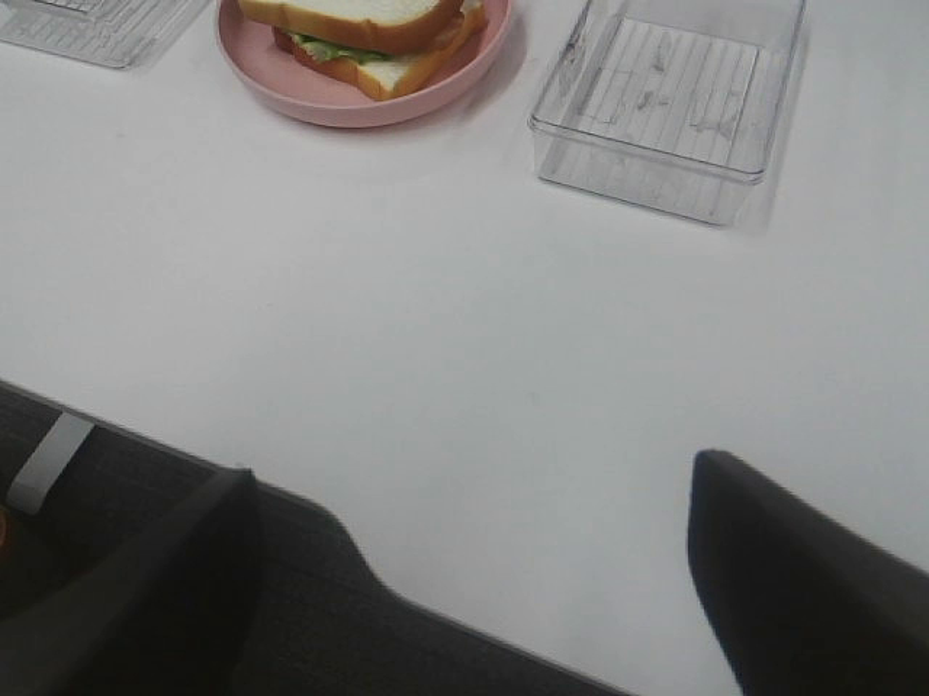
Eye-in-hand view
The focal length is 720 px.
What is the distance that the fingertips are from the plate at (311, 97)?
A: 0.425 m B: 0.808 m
A

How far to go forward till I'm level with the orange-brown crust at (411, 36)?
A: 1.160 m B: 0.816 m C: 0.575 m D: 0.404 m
D

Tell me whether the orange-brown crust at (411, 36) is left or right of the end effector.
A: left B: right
A

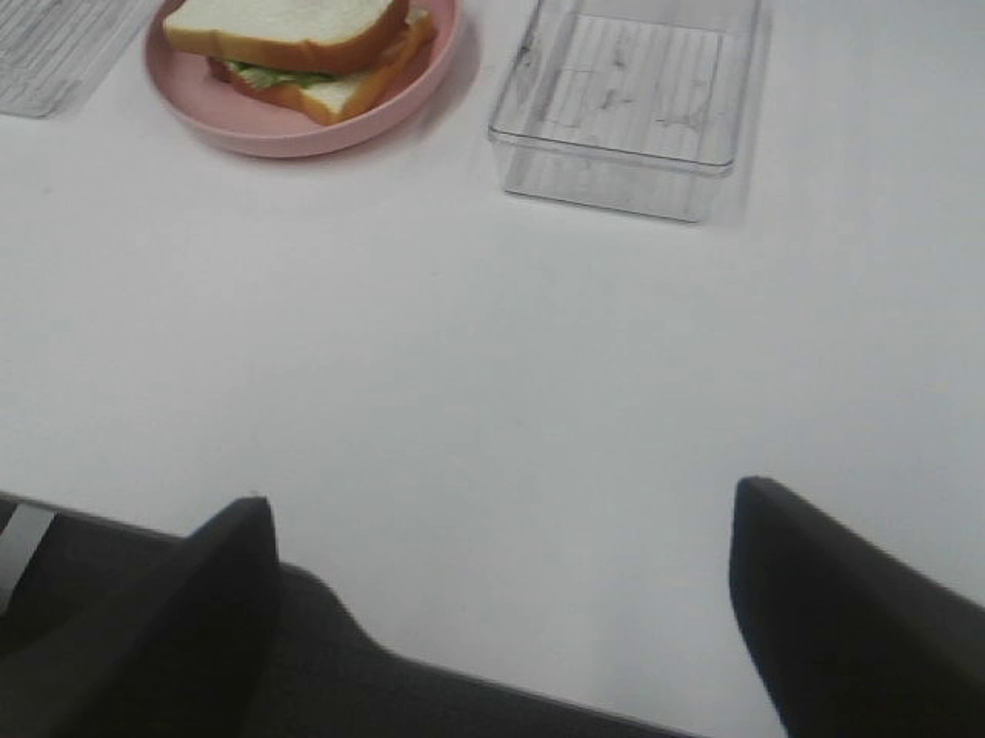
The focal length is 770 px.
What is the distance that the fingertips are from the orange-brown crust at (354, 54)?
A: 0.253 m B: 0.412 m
B

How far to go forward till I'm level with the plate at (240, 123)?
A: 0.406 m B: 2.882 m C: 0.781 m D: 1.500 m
A

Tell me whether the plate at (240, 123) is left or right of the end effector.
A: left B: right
A

